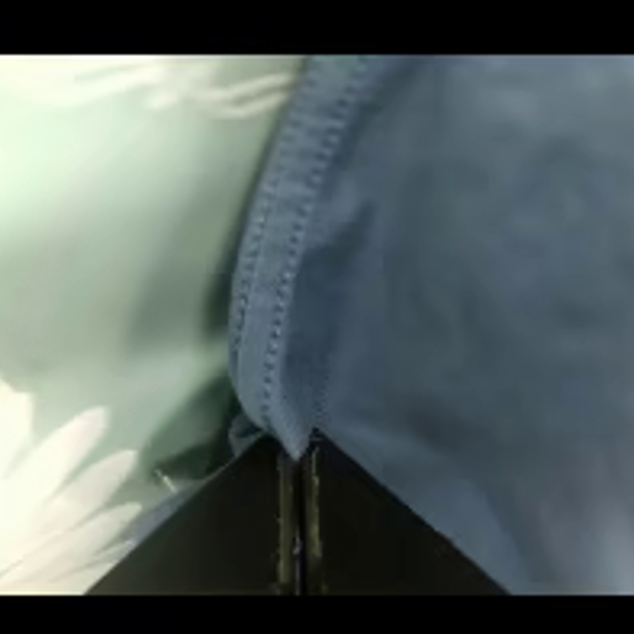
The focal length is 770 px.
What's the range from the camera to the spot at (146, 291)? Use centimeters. Roughly 16.2 cm from the viewpoint.
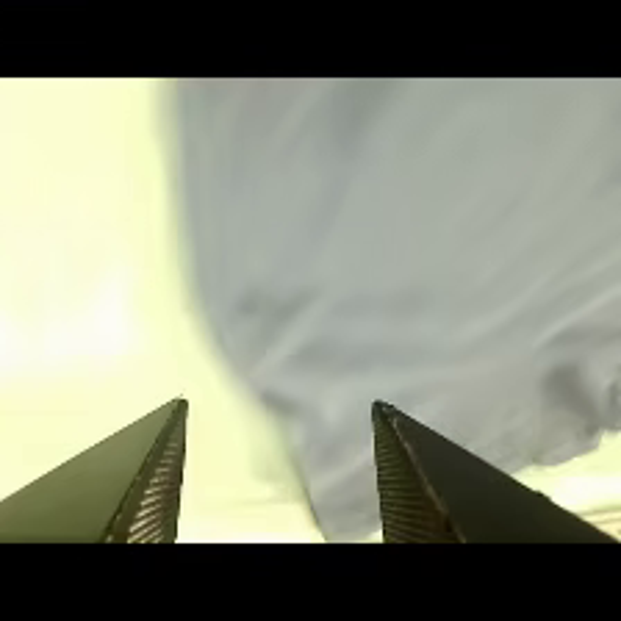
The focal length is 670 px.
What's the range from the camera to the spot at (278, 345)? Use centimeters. Roughly 27.5 cm from the viewpoint.
